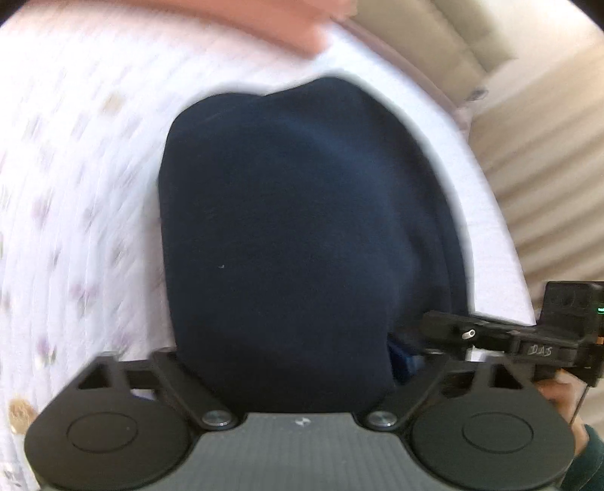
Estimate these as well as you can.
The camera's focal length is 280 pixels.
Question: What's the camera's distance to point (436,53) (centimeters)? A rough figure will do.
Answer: 84

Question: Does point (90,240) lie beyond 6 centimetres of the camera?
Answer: Yes.

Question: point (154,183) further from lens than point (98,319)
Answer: Yes.

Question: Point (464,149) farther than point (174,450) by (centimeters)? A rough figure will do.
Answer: 90

